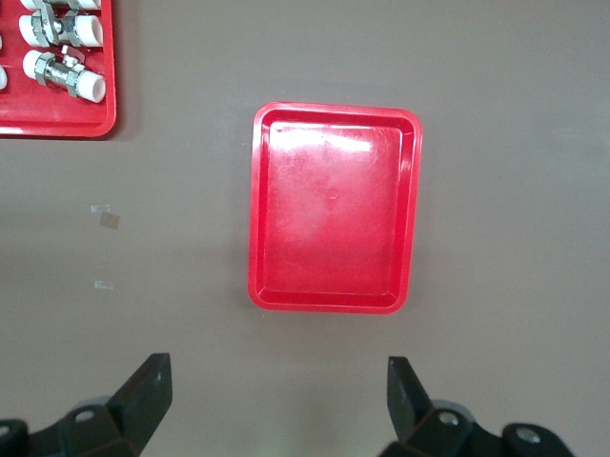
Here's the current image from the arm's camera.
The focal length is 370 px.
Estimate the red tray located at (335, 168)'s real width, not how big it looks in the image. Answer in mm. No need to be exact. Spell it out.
two hundred sixty-one millimetres
